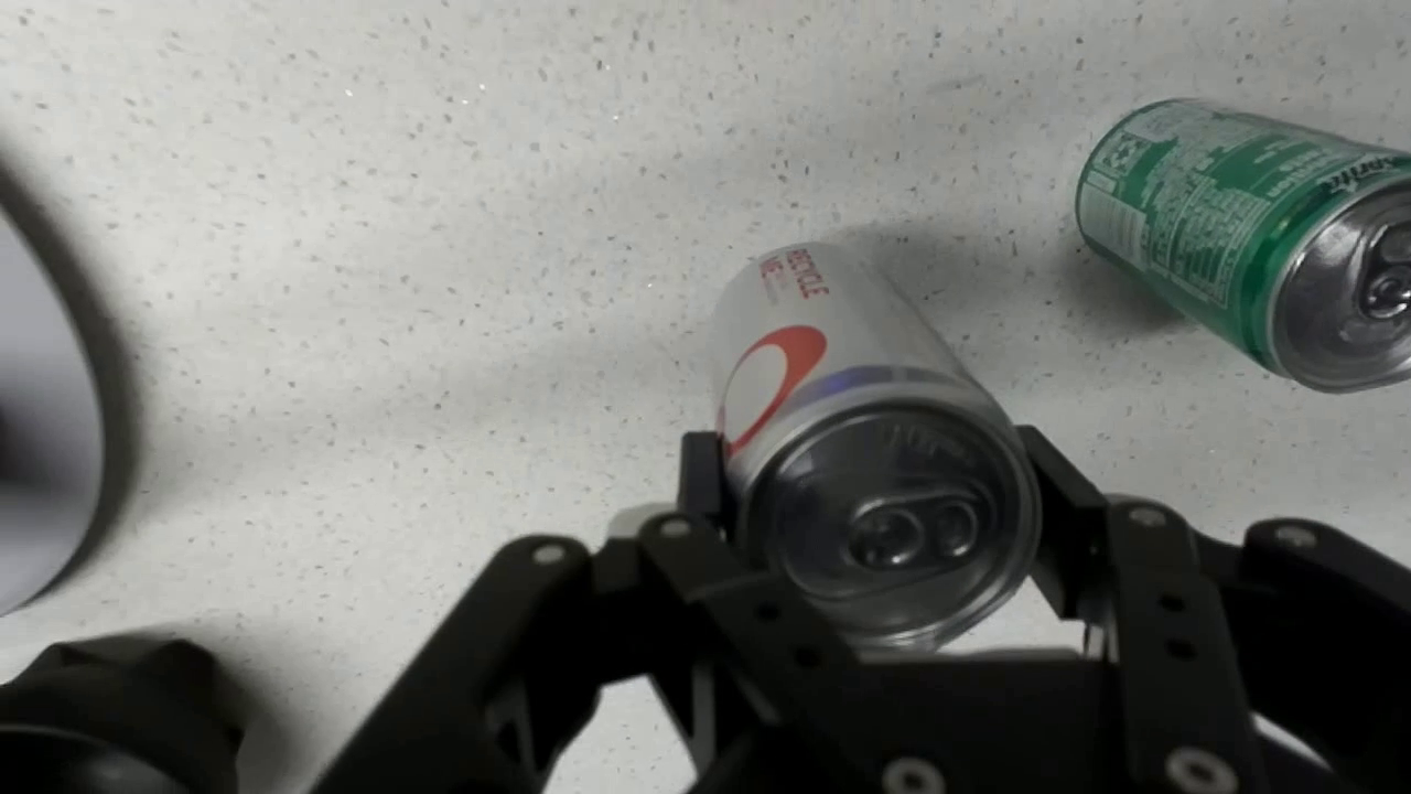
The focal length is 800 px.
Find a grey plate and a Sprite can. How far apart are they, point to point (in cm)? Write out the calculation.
Grey plate: pixel (45, 419), depth ≈ 28.4 cm
Sprite can: pixel (1235, 236), depth ≈ 19.6 cm
Offset across the image ≈ 36.6 cm
Depth offset = 28.4 − 19.6 = 8.8 cm
Total distance = √(offset across the image² + depth offset²) = √(36.6² + 8.8²) = 37.6 cm
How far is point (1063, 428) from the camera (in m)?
0.324
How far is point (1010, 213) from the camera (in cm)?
27.9
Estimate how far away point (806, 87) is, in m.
0.255
